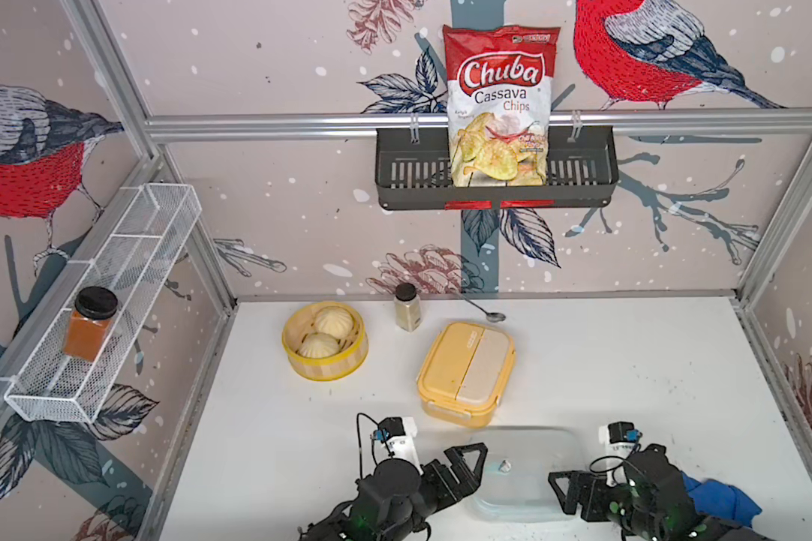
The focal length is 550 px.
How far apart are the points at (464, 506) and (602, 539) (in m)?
0.229
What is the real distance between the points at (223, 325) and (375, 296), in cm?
35.8
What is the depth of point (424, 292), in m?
1.270
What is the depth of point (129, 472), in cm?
92.7
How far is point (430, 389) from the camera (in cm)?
97.9
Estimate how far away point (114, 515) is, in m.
0.883
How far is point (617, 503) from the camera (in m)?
0.763
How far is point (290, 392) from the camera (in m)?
1.091
